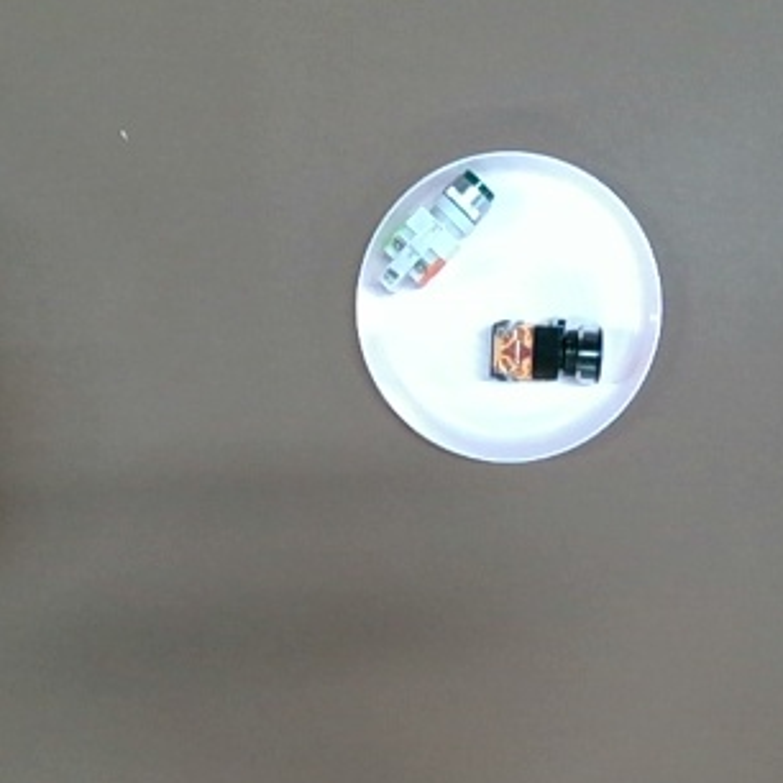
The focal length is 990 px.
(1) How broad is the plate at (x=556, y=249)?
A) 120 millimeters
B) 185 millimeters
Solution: B
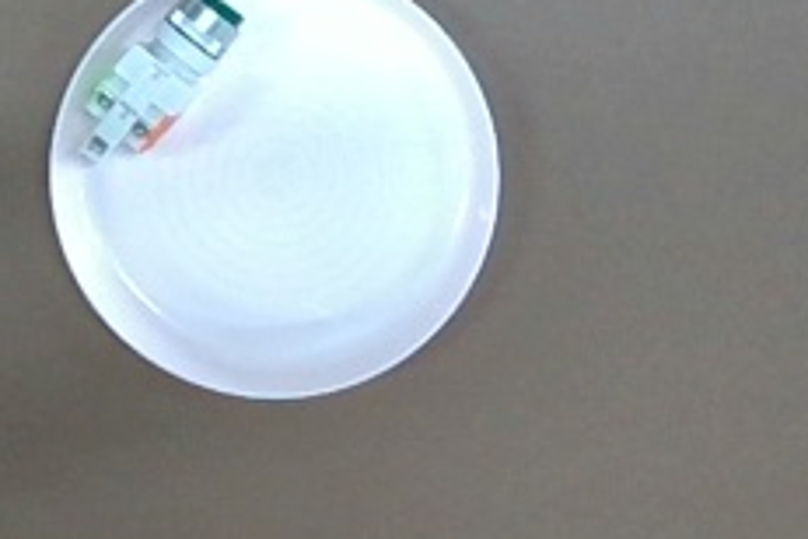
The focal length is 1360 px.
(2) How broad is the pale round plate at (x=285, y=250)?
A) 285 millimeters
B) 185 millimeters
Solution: B
